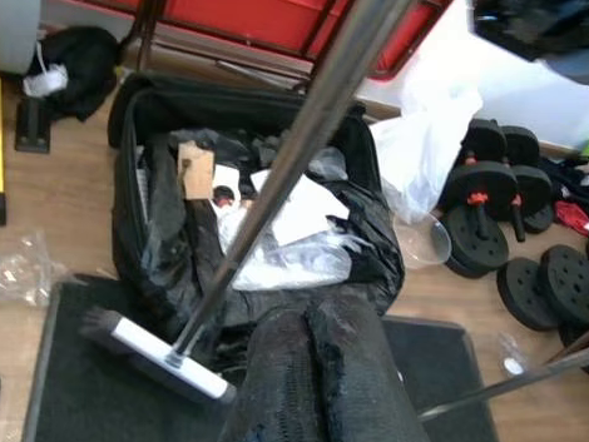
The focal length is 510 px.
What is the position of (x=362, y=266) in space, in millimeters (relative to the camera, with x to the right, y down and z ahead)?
(126, 84, 934)

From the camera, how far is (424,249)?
127.1 centimetres

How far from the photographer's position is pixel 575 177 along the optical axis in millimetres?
1675

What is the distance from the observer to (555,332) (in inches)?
52.61

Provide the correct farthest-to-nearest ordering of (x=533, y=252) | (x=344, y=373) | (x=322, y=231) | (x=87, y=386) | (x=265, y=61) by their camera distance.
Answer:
(x=533, y=252), (x=265, y=61), (x=322, y=231), (x=87, y=386), (x=344, y=373)

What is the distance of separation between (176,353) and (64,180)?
0.441 metres

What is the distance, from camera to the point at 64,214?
35.94 inches

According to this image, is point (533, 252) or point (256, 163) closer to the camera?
point (256, 163)

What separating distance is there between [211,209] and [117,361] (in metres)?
0.296

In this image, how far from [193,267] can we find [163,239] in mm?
65

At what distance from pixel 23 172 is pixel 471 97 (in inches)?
39.14

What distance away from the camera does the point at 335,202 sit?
3.105ft

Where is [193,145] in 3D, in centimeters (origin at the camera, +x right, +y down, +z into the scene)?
(-17.2, -12.7, 86.0)

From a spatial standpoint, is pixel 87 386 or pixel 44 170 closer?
pixel 87 386

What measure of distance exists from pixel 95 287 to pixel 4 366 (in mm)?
187

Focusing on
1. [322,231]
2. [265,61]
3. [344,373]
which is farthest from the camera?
[265,61]

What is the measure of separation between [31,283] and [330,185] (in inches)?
21.55

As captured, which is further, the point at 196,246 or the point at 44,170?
the point at 44,170

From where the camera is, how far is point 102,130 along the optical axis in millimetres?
1043

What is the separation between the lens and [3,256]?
816 millimetres

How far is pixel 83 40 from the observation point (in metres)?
1.025

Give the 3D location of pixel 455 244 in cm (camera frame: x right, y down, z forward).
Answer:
(40.1, 6.0, 126.1)

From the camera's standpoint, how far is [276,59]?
3.729 ft
